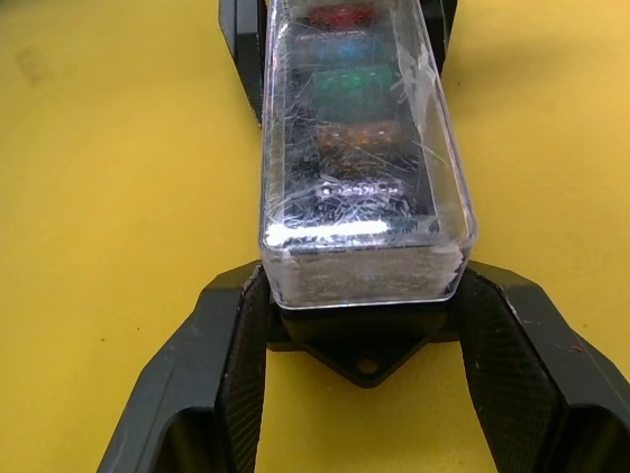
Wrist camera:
> In this image, which is closer: the small fuses at [347, 81] or the point at [585, 355]?
(A) the point at [585, 355]
(B) the small fuses at [347, 81]
(A) the point at [585, 355]
> what's the real distance the small fuses at [347, 81] to the point at [326, 398]
(A) 0.03 m
(B) 0.07 m
(B) 0.07 m
> which one closer to camera, the point at [83, 331] or the point at [38, 69]?
(A) the point at [83, 331]
(B) the point at [38, 69]
(A) the point at [83, 331]
> From the camera, how far is the point at [224, 452]?
(A) 0.06 m
(B) 0.04 m
(C) 0.09 m
(A) 0.06 m
> Depth of the point at [32, 91] from the viewer?
(A) 0.31 m
(B) 0.18 m
(B) 0.18 m
> Would you say the point at [332, 406] sits under 0.062 m away from the camera?
(A) No
(B) Yes
(A) No
> Is it more than 0.07 m from the camera to the point at [326, 398]?
(A) No
(B) Yes
(B) Yes
> What is the true 3D distance from the point at [332, 406] to the point at [585, 355]?
(A) 0.06 m
(B) 0.03 m
(A) 0.06 m
